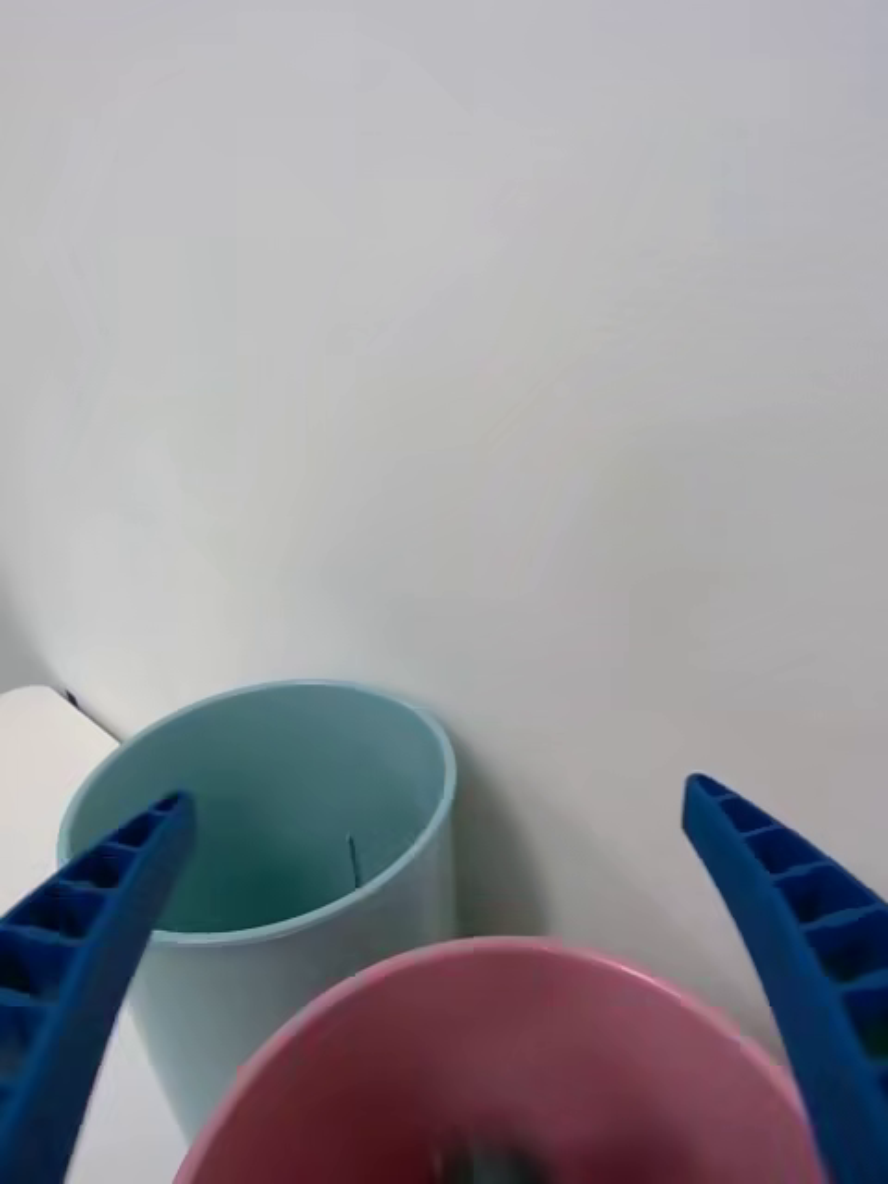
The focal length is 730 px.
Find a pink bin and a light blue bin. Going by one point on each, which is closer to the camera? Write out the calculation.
Pink bin: pixel (587, 1066), depth: about 23.9 cm
Light blue bin: pixel (315, 837), depth: about 42.2 cm
Comparison: 23.9 < 42.2
Closer to the camera: pink bin
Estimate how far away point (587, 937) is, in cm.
34.5
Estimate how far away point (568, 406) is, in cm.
24.8
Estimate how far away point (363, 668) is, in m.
0.391
